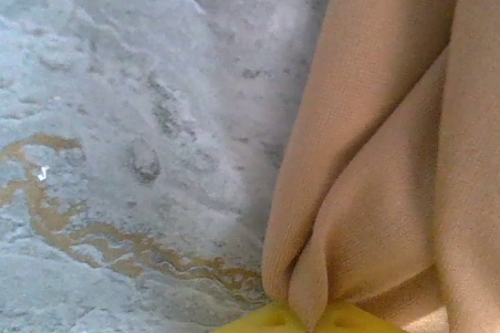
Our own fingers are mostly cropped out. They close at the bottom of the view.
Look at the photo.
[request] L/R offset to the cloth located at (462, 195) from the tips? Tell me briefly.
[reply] It comes to 2.6 cm to the right.
